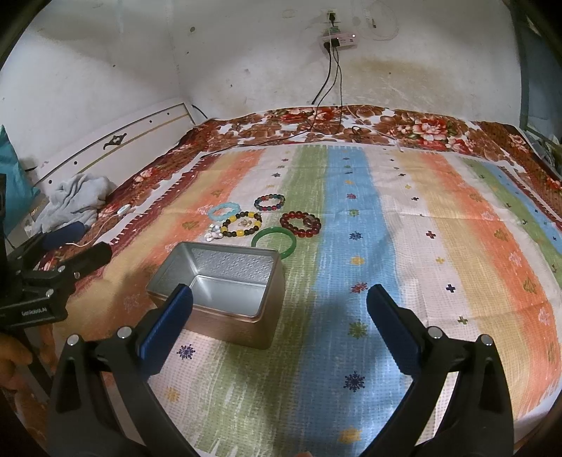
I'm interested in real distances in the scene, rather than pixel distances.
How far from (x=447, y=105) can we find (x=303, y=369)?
1.286 metres

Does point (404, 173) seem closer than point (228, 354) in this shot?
No

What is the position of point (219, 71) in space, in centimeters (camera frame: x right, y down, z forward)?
(-37.2, -93.3, 100.8)

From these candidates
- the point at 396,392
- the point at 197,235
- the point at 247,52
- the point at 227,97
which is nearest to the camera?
the point at 396,392

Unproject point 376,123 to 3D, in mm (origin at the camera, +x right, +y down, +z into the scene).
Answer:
(432, -469, 828)

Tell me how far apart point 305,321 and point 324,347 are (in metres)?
0.042

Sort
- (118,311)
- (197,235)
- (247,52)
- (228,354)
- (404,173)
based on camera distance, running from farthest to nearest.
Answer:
(247,52)
(404,173)
(197,235)
(118,311)
(228,354)

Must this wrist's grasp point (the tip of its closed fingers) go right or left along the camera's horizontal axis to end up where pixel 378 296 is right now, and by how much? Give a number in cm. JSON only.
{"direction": "right", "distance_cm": 4.8}

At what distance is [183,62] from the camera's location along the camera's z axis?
98.9 cm

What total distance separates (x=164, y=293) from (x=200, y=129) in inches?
43.08

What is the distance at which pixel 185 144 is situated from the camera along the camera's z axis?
0.994 m

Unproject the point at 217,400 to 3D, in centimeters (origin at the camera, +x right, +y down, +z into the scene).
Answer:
(-6.5, 17.8, 16.1)

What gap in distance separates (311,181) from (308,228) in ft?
0.605

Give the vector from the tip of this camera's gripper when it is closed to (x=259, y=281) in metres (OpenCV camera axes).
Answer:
(-0.029, 0.035, 0.151)

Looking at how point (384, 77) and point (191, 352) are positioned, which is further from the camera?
point (384, 77)

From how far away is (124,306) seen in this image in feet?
0.845

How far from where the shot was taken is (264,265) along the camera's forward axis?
260mm

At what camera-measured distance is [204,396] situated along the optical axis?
16.4cm

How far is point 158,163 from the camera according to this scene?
82.6cm

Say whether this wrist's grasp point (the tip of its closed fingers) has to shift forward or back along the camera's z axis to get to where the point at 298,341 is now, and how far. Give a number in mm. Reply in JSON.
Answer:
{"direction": "forward", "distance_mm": 84}

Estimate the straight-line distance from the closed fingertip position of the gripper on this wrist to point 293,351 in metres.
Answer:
0.121

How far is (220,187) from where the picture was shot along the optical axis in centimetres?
55.7

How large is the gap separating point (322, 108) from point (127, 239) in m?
1.040

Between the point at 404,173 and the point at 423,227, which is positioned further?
the point at 404,173

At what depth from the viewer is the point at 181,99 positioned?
1.098 meters

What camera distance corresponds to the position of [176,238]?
15.66 inches

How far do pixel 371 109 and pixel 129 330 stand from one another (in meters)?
1.128
